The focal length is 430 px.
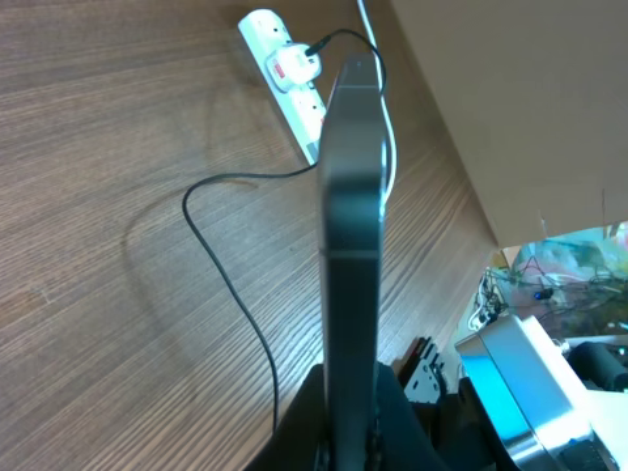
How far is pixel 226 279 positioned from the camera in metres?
0.46

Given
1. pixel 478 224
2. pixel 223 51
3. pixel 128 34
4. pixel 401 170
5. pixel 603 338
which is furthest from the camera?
pixel 603 338

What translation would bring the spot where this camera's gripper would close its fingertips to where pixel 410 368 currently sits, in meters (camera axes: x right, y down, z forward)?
(0.134, 0.161, 0.518)

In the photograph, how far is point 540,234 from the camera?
856 mm

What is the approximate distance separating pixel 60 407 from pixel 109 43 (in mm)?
329

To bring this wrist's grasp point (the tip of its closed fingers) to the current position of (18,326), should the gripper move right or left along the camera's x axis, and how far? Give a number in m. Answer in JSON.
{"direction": "left", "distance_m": 0.227}

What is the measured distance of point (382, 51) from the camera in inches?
29.97

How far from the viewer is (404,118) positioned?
30.17 inches

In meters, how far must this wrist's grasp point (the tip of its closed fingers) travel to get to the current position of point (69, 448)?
0.34

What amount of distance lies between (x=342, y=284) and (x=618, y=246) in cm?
255.3

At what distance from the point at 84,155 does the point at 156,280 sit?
0.13 m

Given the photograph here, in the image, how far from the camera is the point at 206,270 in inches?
17.47

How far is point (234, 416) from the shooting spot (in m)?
0.43

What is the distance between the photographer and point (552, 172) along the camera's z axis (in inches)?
30.93

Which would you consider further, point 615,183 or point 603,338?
point 603,338

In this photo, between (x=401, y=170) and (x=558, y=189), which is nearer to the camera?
(x=401, y=170)

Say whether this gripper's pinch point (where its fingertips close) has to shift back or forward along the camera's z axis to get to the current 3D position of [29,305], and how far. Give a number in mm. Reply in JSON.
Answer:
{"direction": "forward", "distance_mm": 247}

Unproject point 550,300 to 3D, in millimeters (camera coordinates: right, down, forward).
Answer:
(1374, 377, 2343)

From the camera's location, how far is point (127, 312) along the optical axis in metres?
0.39

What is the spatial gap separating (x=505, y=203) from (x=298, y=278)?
0.56 m

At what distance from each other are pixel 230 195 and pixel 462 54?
1.877 ft

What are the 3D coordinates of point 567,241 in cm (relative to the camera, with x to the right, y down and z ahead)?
(139.7, 3.2, 221.4)

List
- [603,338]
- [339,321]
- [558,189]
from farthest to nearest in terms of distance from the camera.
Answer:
1. [603,338]
2. [558,189]
3. [339,321]

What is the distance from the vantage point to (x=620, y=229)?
6.652 ft

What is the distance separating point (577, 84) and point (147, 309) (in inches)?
29.65

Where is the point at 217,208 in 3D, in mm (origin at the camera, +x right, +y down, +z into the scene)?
(-102, -29, 468)

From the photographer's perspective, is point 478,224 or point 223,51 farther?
point 478,224
